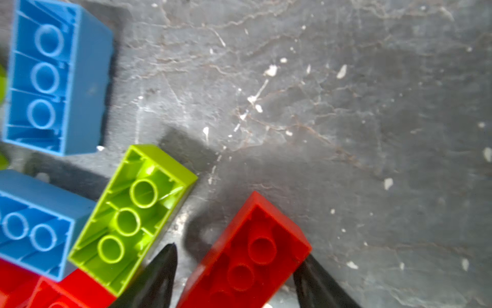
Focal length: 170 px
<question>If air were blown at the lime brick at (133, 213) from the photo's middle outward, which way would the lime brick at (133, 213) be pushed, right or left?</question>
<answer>left</answer>
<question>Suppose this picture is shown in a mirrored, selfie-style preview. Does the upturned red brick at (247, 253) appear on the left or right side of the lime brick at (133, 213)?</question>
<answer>left</answer>
